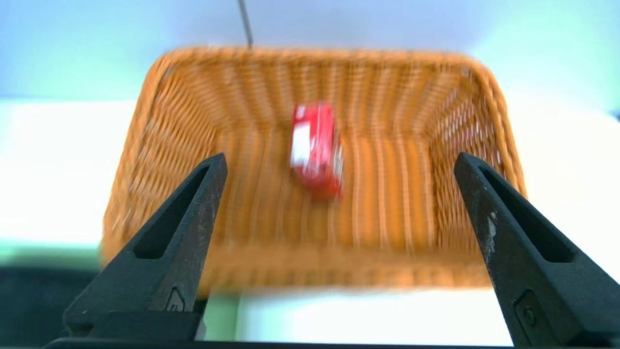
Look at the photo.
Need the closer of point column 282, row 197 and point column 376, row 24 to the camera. Point column 376, row 24.
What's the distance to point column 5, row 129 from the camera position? 346 millimetres.
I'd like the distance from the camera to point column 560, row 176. 323 millimetres.
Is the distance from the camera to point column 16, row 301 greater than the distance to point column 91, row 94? No.
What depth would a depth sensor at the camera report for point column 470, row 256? 236 millimetres.
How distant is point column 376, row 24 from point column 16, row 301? 390 millimetres.
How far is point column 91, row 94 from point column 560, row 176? 517 millimetres.
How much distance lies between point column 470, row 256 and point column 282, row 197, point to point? 172 millimetres.
